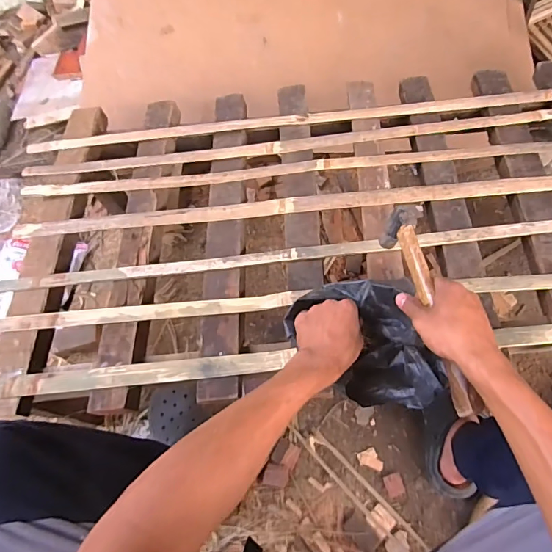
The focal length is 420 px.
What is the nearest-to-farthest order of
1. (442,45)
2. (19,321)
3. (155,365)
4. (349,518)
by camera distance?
(155,365) → (19,321) → (349,518) → (442,45)

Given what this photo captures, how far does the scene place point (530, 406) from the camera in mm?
349

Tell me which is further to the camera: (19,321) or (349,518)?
(349,518)

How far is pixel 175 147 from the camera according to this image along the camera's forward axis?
3.007ft

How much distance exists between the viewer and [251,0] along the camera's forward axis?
1.219 meters

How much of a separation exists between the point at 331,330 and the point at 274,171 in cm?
38.4

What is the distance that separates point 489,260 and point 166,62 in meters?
1.032

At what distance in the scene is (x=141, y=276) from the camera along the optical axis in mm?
743

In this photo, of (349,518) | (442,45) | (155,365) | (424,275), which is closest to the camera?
(424,275)

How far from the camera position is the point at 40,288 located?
0.763 meters

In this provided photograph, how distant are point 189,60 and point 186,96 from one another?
110mm

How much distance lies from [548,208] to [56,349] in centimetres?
105.0

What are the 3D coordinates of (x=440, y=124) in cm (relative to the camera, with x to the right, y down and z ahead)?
(31.7, -29.0, 75.8)

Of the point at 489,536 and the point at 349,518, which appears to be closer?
the point at 489,536

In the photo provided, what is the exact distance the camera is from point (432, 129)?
75.3cm

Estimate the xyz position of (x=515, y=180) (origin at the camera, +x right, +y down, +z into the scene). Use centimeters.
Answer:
(41.1, -16.4, 66.9)

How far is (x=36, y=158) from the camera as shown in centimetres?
139.9

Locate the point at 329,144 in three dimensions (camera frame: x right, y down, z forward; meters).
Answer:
(0.106, -0.255, 0.789)

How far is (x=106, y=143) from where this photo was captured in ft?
3.048

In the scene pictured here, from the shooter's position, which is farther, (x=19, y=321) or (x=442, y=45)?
(x=442, y=45)

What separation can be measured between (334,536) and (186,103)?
43.77 inches

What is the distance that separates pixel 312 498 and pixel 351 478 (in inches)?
3.30

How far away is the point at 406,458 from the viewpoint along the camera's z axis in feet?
2.745
